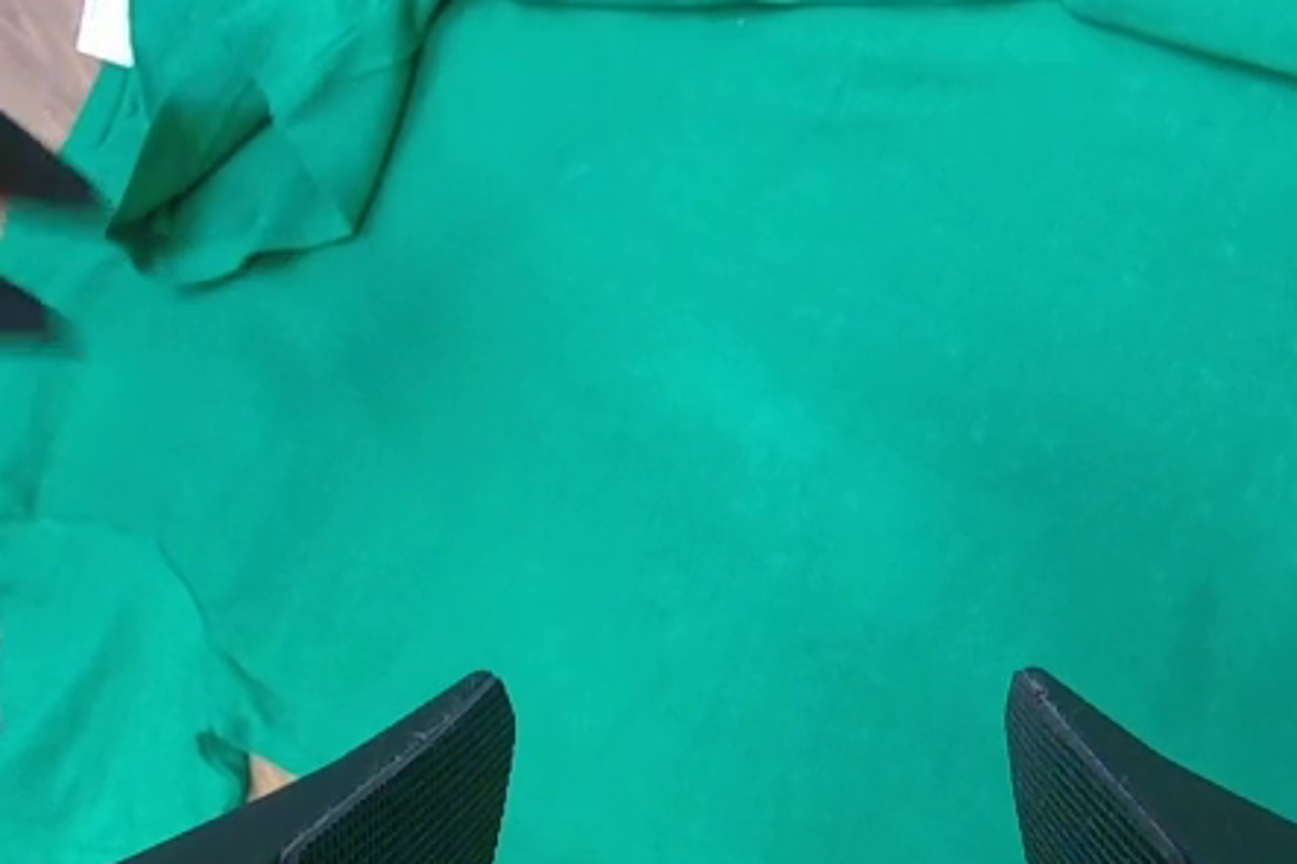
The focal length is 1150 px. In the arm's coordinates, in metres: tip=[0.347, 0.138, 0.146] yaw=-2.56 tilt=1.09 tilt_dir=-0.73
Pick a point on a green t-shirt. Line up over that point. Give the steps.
Green t-shirt: at (762, 291)
Going straight down, the gripper lands at: (1033, 708)
Offset right in the image ≈ -0.067 m
Offset up in the image ≈ 0.112 m
Image right, in the arm's axes = (cos(yaw), sin(yaw)) = (cos(-2.56), sin(-2.56)) = (-0.836, -0.549)
Image up, in the arm's axes = (-sin(yaw), cos(yaw)) = (0.549, -0.836)
Move = offset right * image right + offset up * image up = -0.067 * (-0.836, -0.549) + 0.112 * (0.549, -0.836) = (0.118, -0.057) m
New position = tip + move = (0.347, 0.138) + (0.118, -0.057) = (0.465, 0.081) m
Distance to move = sqrt(0.118^2 + (-0.057)^2) = 0.131 m
Lined up before moving (within 0.02 m)? 0.131 >= 0.02, so no
